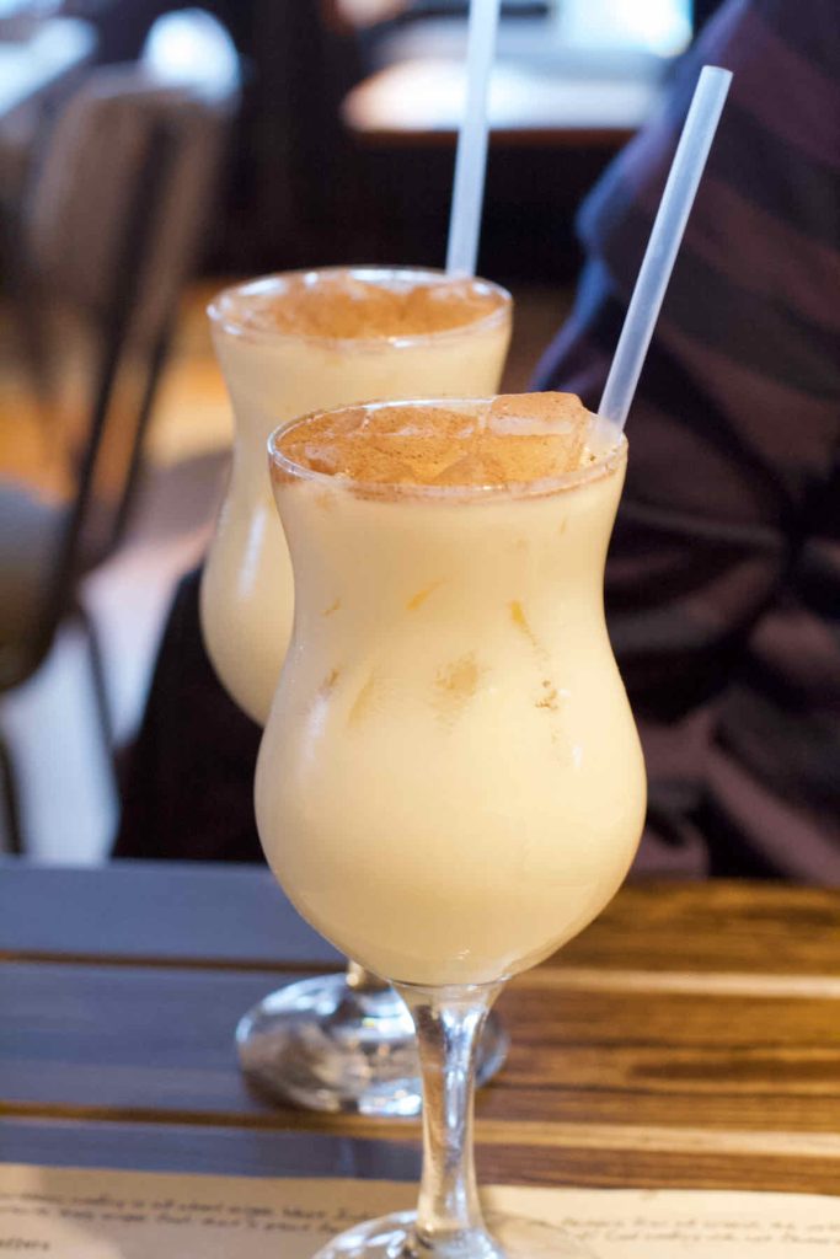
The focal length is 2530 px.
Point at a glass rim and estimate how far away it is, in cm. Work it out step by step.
Location: (438, 489)
Edge pixels: (269, 455), (615, 470)
Size in the image = √((615 − 269)² + (470 − 455)²) = 346 px
Real size ≈ 7.1 cm
Depth = focal length × real size / size in the image = 2530 × 7.1 / 346 = 51.9 cm
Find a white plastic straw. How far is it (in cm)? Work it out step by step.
Location: (664, 242)
Edge pixels: (614, 423), (717, 65)
Size in the image = √((717 − 614)² + (423 − 65)²) = 373 px
Real size ≈ 8.1 cm
Depth = focal length × real size / size in the image = 2530 × 8.1 / 373 = 54.9 cm
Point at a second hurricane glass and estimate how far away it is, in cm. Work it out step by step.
Location: (252, 594)
Edge pixels: (315, 1104), (333, 273)
Size in the image = √((333 − 315)² + (1104 − 273)²) = 831 px
Real size ≈ 21.4 cm
Depth = focal length × real size / size in the image = 2530 × 21.4 / 831 = 65.2 cm
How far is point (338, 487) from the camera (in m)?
0.515
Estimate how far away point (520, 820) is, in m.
0.523
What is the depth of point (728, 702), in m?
0.891
